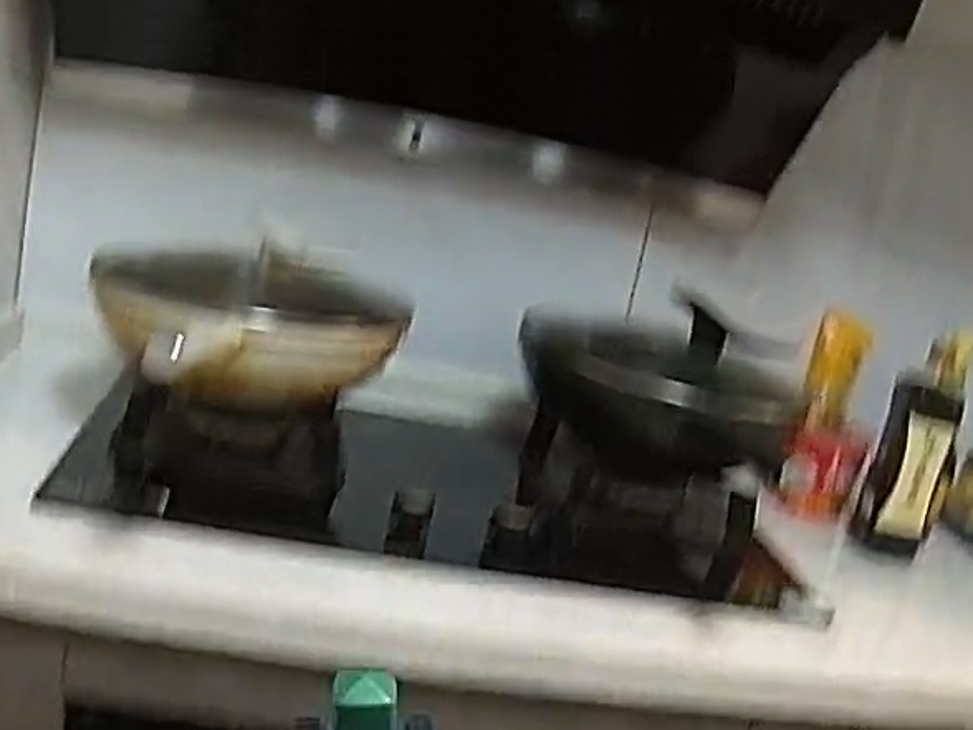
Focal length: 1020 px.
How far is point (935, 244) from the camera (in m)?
1.275
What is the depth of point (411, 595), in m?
0.829
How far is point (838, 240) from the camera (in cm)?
127.2
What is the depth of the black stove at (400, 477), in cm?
106.2
